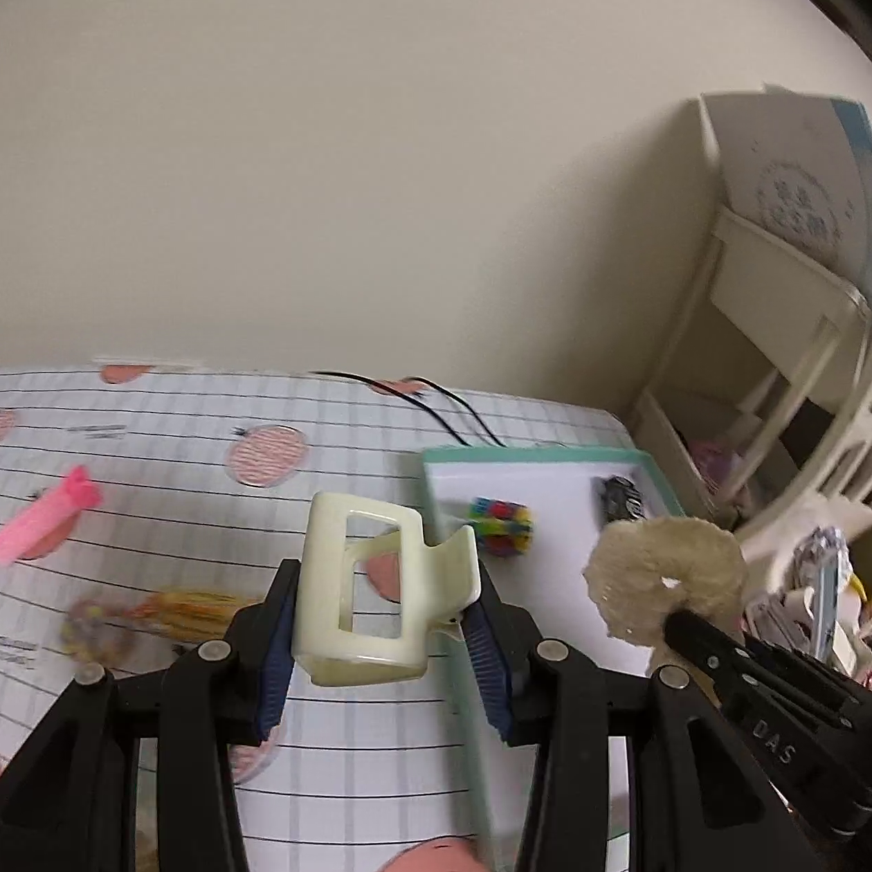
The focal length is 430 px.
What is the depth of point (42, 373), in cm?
37.3
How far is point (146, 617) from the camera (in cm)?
19.5
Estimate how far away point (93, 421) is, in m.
0.335
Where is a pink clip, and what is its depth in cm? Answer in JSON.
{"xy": [44, 517], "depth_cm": 24.1}
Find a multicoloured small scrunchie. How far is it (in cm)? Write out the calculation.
Location: (501, 527)
Endpoints: (496, 556), (503, 501)
Size in the image = sqrt((503 - 496)^2 + (556 - 501)^2) = 55 px
Physical size ≈ 3.7 cm
Distance = focal length * physical size / size in the image = 430 * 3.7 / 55 = 28.9 cm
